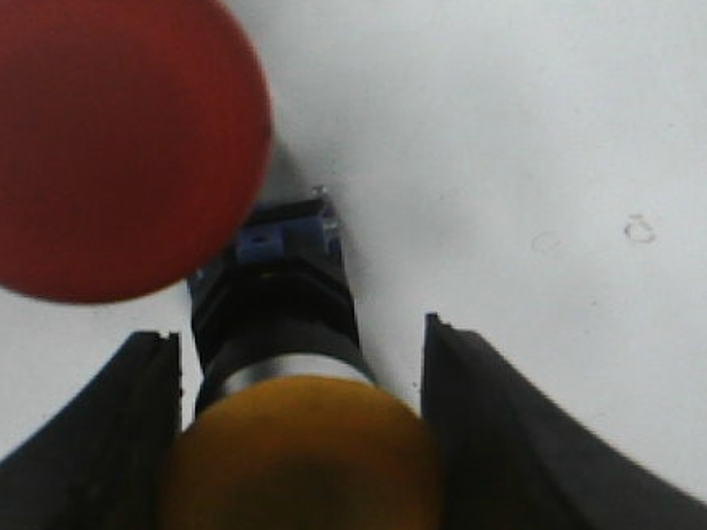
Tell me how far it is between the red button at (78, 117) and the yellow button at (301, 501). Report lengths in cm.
about 5.4 centimeters
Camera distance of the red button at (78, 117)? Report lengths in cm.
about 7.6 centimeters
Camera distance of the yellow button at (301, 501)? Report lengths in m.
about 0.101 meters
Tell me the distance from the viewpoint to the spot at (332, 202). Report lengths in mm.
about 171 millimeters
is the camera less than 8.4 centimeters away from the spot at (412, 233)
no
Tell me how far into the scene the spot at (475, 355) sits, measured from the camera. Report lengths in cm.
about 11.3 centimeters
